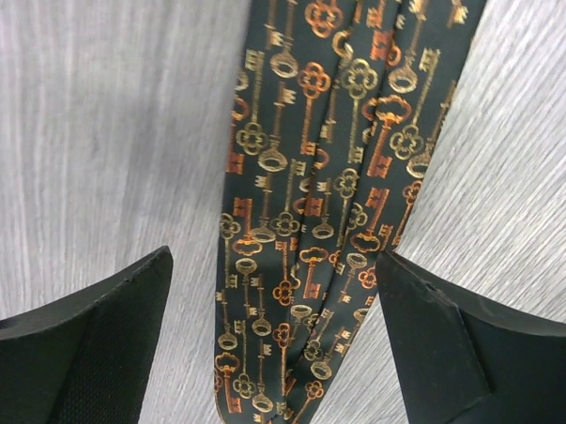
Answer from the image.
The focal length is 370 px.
**Question:** Find the distance between pixel (376, 399) and the camera. (in mm) Answer in JSON.
**Answer:** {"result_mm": 213}

**Question:** Give the depth of pixel (114, 180) relative to the camera. (in mm) Answer in JSON.
**Answer:** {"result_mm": 158}

**Question:** please estimate depth for pixel (513, 175)
(in mm) Answer in JSON.
**Answer:** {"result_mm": 135}

